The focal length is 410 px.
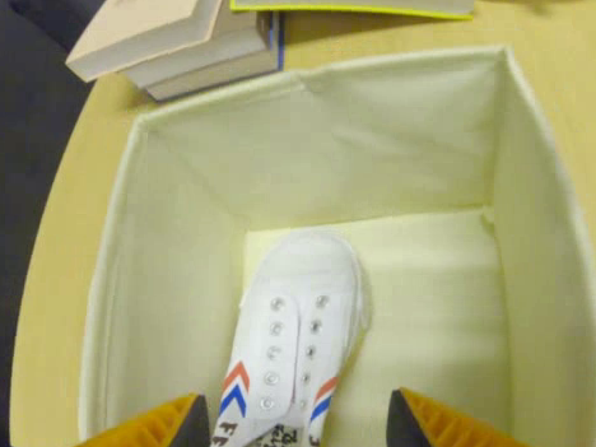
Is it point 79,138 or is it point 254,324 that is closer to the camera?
point 254,324

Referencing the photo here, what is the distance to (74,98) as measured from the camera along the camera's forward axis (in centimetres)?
77.6

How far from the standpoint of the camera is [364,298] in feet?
0.877

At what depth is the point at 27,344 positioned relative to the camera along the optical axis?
36.7 centimetres

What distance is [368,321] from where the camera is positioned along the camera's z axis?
27.4 cm

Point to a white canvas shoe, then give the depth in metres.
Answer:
(280, 377), 0.232 metres

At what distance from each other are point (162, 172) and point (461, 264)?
207mm

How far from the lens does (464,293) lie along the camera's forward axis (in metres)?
0.263

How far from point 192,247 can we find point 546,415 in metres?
0.215

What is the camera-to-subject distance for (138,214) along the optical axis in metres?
0.187

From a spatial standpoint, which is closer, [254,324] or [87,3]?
[254,324]

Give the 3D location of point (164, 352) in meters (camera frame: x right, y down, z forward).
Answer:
(-0.070, 0.077, 0.198)

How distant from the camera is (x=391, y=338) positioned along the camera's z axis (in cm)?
26.9

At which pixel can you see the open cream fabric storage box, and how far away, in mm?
(545, 275), 156 mm

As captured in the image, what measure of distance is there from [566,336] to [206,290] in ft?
0.659

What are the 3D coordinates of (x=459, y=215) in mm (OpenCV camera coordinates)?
(117, -7, 284)

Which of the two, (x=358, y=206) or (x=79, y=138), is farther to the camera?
(x=79, y=138)

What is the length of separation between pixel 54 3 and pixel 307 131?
80.3 centimetres

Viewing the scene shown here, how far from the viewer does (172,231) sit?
21.7cm
